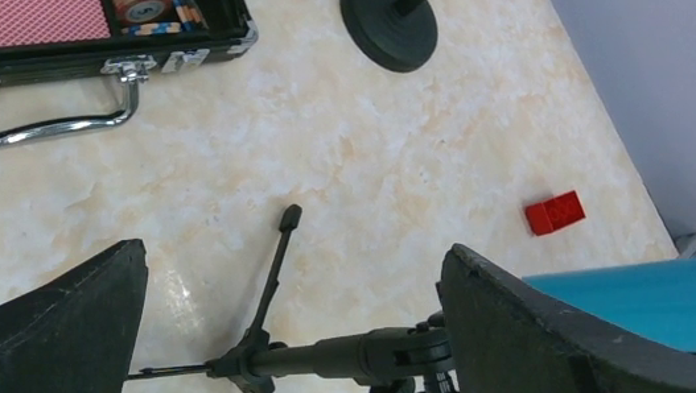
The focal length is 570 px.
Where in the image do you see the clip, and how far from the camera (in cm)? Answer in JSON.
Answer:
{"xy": [415, 367], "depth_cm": 22.4}

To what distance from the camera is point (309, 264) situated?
1.399 ft

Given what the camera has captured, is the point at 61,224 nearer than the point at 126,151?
Yes

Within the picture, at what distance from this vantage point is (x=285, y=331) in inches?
15.74

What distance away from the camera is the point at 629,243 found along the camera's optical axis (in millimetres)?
697

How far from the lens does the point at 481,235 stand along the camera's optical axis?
54.9cm

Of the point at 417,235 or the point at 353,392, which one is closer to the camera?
the point at 353,392

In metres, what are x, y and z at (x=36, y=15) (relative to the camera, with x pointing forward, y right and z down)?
(0.330, -0.192, -0.112)

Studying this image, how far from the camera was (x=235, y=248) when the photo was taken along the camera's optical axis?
393 millimetres

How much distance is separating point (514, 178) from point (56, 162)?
0.439 m

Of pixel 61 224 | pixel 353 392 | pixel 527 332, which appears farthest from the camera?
pixel 353 392

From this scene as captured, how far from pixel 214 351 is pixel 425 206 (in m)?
0.235

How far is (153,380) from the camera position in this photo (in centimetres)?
33.6

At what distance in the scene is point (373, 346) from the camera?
0.236 meters

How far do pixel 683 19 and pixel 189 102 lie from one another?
0.636 meters

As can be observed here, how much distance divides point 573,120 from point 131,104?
53.4cm

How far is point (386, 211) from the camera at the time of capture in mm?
486

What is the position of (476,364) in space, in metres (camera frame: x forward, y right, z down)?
(0.124, 0.026, 0.035)
